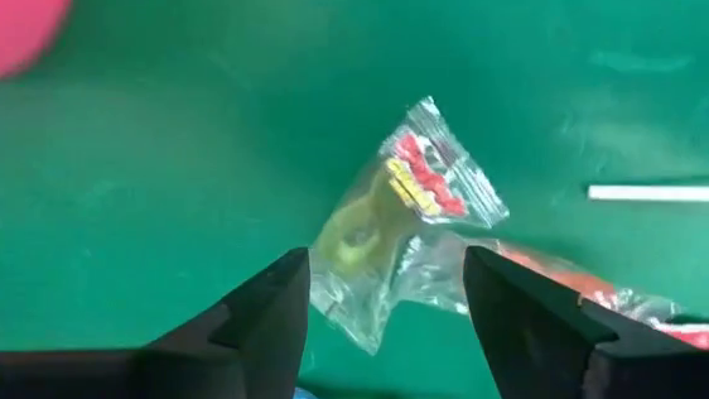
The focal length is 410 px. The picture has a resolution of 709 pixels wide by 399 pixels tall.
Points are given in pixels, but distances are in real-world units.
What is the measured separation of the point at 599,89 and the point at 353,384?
0.14 metres

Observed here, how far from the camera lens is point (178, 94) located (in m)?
0.12

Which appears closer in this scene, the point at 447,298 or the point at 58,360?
the point at 58,360

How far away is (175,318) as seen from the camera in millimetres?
158

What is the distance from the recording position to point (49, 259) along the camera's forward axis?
0.498 ft

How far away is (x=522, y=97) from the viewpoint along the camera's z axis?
0.11 meters

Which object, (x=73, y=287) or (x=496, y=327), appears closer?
(x=496, y=327)

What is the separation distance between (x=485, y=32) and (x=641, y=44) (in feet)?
0.13

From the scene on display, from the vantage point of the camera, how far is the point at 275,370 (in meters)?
0.07

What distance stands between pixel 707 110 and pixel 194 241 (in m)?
0.16

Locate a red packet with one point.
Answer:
(588, 296)

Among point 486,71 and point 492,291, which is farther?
point 486,71

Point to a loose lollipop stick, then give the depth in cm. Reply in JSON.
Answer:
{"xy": [669, 193], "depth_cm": 12.0}

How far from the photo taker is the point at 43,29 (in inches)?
4.62

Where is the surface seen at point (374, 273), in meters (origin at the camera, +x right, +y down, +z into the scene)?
(0.007, 0.025, 0.138)

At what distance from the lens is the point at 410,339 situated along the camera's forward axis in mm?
152

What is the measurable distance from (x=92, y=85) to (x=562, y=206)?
0.488 feet

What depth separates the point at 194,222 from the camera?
0.458ft

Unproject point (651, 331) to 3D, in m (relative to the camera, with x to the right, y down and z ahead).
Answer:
(0.046, 0.020, 0.063)

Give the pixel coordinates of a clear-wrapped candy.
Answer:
[405, 206]
